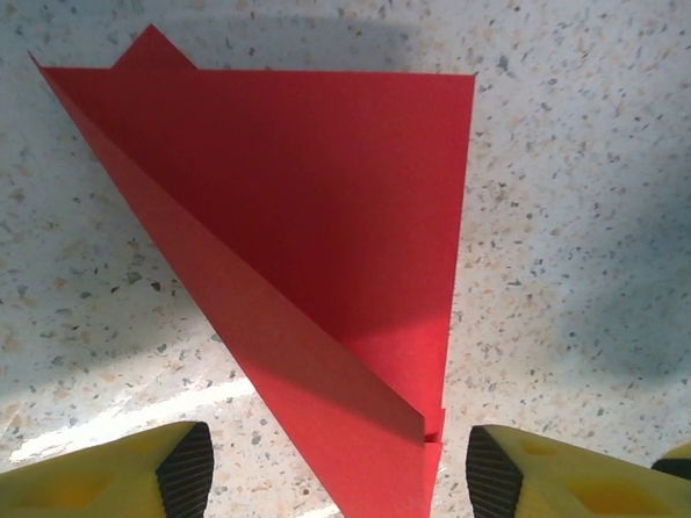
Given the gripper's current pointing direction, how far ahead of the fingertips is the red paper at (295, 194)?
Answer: Still 3.6 centimeters.
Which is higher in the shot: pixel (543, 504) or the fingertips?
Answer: The fingertips are higher in the shot.
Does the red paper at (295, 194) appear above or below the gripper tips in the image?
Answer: In the image, the red paper at (295, 194) is above the gripper tips.
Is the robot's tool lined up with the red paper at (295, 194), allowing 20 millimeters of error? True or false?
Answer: false
